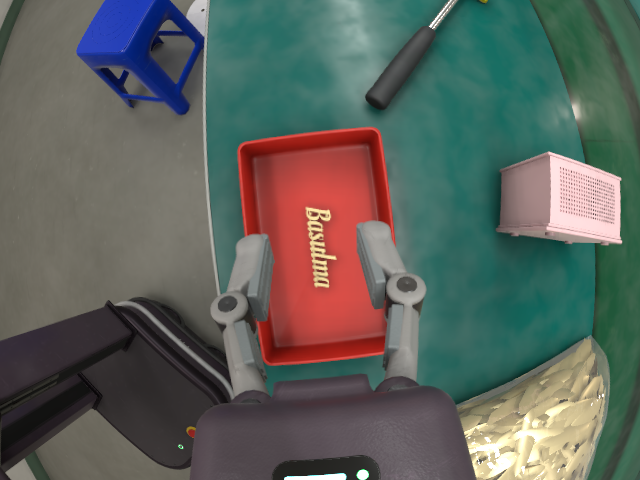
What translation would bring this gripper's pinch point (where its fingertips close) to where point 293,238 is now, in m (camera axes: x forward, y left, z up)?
(0.156, 0.022, 0.008)

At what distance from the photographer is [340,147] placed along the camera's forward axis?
0.897 ft

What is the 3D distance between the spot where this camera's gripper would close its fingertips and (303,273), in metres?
0.159

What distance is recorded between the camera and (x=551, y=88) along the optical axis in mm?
272

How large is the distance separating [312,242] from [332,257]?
0.88 inches

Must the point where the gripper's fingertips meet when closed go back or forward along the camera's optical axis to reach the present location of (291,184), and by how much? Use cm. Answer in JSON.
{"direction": "forward", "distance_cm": 15.5}

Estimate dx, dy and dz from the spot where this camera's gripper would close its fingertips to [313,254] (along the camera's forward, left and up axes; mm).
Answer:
(151, 4, -6)

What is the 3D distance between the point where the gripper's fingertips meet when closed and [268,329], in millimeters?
174

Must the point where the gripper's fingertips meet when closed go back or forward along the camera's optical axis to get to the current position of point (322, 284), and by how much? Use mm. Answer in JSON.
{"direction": "forward", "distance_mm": 151}

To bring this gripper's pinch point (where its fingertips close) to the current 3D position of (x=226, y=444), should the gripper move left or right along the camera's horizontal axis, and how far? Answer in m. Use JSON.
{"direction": "left", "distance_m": 0.016}

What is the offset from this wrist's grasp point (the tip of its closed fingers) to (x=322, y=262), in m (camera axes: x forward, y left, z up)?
(0.151, -0.004, -0.013)

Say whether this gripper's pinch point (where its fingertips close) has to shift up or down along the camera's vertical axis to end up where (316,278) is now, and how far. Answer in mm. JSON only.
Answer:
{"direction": "down", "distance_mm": 27}

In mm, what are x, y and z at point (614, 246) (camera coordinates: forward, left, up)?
(275, -401, -9)

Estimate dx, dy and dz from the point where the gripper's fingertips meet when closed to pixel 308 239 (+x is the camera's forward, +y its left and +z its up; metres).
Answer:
(0.156, 0.008, 0.007)

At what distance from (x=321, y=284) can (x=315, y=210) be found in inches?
2.62

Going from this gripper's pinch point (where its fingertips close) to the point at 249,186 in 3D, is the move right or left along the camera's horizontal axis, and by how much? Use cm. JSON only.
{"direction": "left", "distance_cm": 6.0}

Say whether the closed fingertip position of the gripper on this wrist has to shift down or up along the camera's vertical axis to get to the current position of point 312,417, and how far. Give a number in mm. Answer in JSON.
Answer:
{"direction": "down", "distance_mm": 27}

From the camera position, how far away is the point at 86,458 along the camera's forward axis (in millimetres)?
1065

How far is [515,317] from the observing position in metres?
0.277
